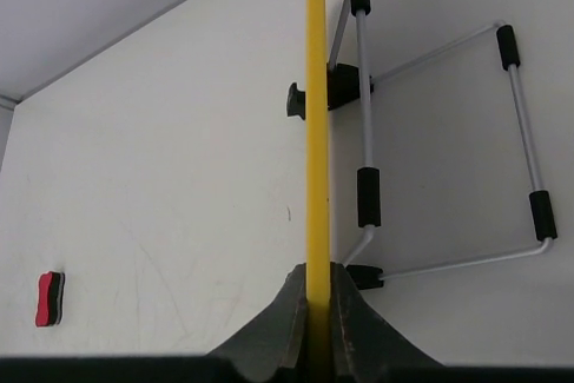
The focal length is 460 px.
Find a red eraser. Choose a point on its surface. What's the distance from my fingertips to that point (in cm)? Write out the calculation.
Where the fingertips would meet: at (320, 277), depth ≈ 14.9 cm
Red eraser: at (52, 281), depth ≈ 61.0 cm
Forward = object depth - fingertip depth = 61.0 - 14.9 = 46.1 cm
Right of the fingertips ≈ -36.2 cm
Down from the fingertips ≈ 6.0 cm
Distance = √(forward² + right² + down²) = √(46.1² + (-36.2)² + 6.0²) = 58.9 cm
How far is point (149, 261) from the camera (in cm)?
49.8
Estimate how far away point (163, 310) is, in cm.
46.4
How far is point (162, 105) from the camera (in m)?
0.552
